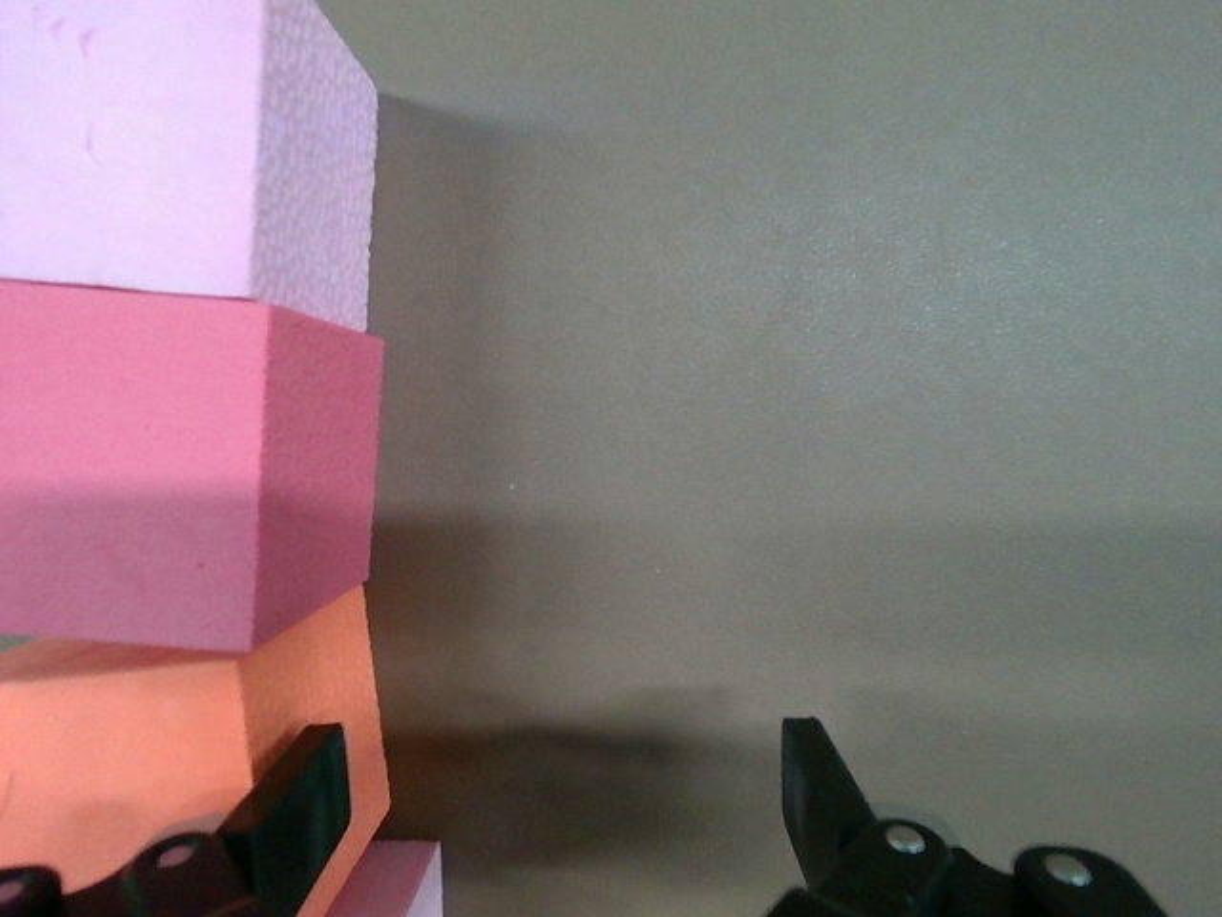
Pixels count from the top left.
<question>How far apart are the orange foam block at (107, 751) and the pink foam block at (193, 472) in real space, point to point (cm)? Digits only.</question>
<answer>5.1</answer>
